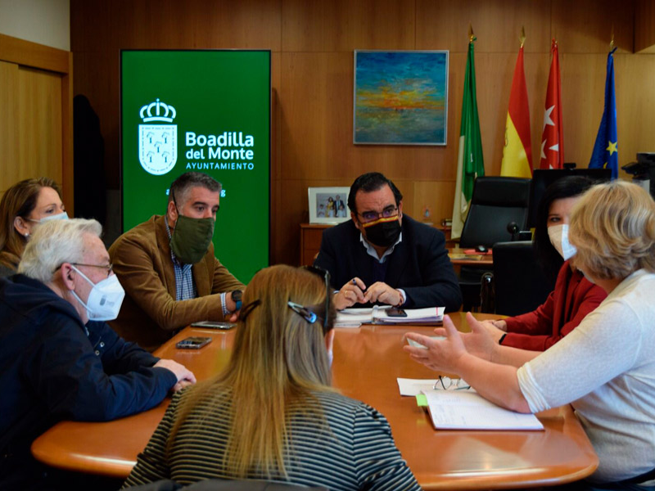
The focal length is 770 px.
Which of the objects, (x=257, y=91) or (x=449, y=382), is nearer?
(x=449, y=382)

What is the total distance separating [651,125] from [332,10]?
3.27m

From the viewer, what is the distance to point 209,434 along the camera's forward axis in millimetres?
1416

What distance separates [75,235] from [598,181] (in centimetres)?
217

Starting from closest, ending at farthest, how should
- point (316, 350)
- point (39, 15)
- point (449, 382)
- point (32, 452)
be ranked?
point (316, 350) < point (32, 452) < point (449, 382) < point (39, 15)

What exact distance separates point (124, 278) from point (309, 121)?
183 inches

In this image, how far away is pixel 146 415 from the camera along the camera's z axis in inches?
78.9

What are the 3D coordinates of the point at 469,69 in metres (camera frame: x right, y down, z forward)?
(1.34, -1.66, 7.27)

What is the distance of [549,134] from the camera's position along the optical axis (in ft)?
23.6

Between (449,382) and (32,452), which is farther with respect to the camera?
(449,382)

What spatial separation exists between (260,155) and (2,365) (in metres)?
5.06

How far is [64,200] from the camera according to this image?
712 centimetres

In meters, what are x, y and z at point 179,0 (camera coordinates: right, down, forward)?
(-1.44, -2.38, 7.49)

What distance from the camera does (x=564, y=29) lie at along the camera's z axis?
740cm

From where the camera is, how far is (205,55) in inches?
269

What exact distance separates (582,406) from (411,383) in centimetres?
49

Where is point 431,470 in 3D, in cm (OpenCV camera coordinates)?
(22, 48, 166)

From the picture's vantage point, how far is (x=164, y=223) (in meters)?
3.33

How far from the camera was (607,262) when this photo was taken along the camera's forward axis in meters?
1.95

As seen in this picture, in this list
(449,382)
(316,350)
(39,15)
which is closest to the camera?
(316,350)

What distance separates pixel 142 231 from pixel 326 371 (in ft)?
6.43

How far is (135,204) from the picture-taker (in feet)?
22.7
